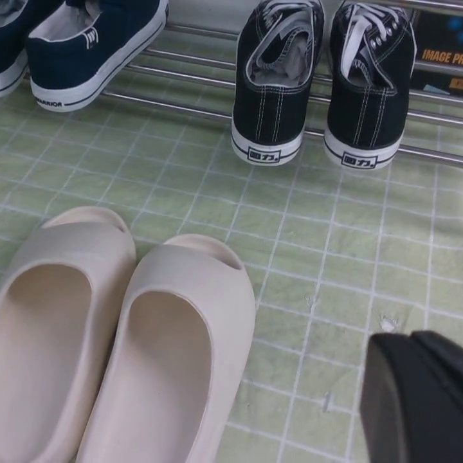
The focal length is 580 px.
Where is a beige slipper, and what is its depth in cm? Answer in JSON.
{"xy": [166, 339], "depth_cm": 49.2}
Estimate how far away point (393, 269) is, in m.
0.553
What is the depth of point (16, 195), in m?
0.644
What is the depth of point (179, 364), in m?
0.478
